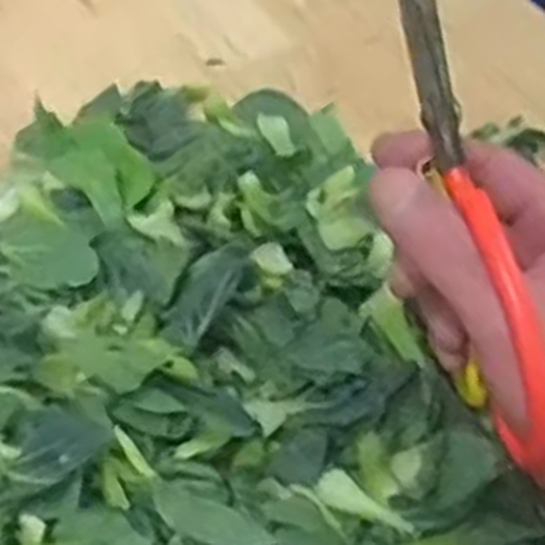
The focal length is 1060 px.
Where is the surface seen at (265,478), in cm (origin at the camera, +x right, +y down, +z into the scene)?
(-0.3, 7.5, 39.0)

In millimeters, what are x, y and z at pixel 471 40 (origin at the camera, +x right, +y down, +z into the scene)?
(124, -144, 659)

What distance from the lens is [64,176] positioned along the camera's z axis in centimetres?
48.4

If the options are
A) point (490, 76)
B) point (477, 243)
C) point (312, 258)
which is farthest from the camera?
point (490, 76)

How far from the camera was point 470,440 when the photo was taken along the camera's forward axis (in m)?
0.404

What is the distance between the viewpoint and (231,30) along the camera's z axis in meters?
0.657

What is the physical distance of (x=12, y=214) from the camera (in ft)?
1.585

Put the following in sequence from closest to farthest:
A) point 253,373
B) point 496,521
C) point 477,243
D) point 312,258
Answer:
point 477,243, point 496,521, point 253,373, point 312,258

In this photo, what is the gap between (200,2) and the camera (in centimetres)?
67.4

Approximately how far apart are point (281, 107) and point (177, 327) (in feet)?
0.680

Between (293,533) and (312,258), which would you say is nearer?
(293,533)

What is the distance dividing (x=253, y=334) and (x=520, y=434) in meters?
0.115

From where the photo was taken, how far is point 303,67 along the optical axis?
0.641 meters

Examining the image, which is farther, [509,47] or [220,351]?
[509,47]

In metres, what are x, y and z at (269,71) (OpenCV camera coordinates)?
(-0.002, -0.121, 0.637)

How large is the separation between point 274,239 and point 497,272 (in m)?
0.155

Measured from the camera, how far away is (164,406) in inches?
15.20

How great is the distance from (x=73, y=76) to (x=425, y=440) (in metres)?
0.324

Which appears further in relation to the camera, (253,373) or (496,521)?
(253,373)

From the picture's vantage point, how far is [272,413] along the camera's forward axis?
412 millimetres

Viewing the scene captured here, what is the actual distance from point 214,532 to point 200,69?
0.350 m

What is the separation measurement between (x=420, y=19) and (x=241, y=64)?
287mm

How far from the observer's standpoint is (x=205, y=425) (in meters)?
0.395
